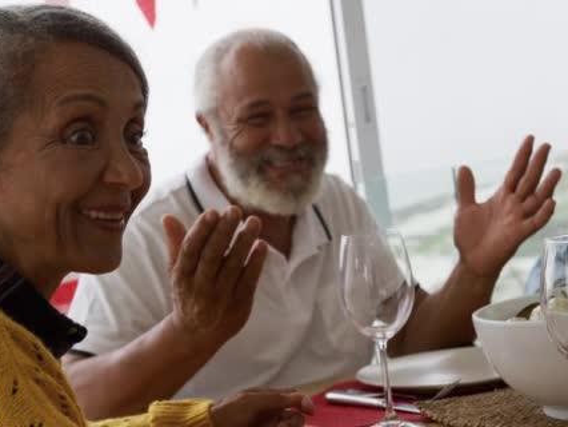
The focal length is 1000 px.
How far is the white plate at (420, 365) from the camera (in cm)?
147.9
